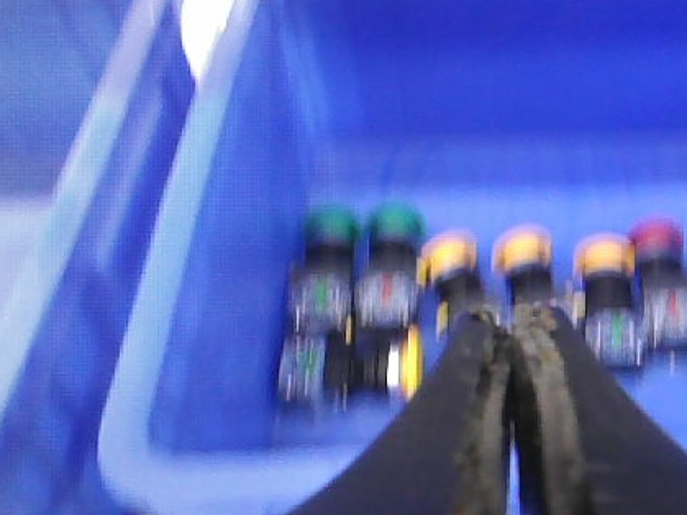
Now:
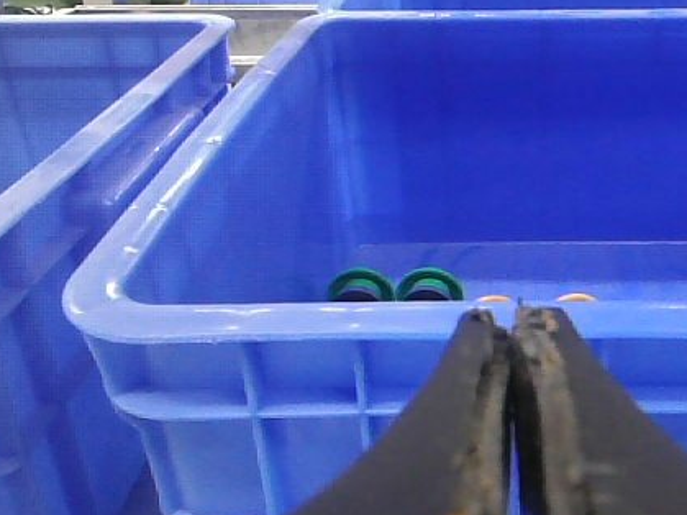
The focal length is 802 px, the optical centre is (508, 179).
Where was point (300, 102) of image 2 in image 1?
[259, 73]
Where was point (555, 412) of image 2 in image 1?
on the gripper
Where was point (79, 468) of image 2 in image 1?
hidden
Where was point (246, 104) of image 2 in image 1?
[214, 133]
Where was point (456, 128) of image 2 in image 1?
[413, 52]
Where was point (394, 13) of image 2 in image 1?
out of view
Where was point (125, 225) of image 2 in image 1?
[136, 342]
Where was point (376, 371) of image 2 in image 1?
hidden
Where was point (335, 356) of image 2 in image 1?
hidden
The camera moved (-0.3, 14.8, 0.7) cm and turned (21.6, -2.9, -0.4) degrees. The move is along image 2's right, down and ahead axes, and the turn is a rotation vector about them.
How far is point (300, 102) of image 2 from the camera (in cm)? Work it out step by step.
Match in image 1: (259, 73)
Lens distortion: small
Corrected for the turn = (259, 73) rotated by (-21.6, 2.9, 0.4) degrees = (298, 378)
Shift in y = 378 - 102 = 276 px
Pixels from centre = 378 - 179 = 199 px
Depth = (focal length * move down - pixels from centre * move ahead) / shift = (802 * 14.8 - 199 * 0.7) / 276 = (11869.6 - 139.3) / 276 = 11730.3 / 276 = 42.5 cm
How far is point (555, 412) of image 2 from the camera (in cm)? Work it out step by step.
Match in image 1: it moves with the camera, so can't triangulate
Estimated depth: about 8.4 cm
